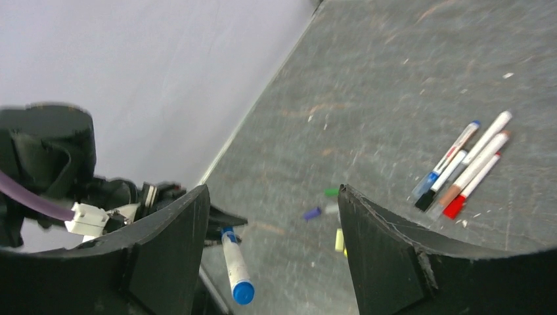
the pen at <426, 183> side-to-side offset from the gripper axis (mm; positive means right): +212
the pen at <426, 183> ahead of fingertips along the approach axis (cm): 14.3
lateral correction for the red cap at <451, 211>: right
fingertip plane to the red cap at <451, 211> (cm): 9.4
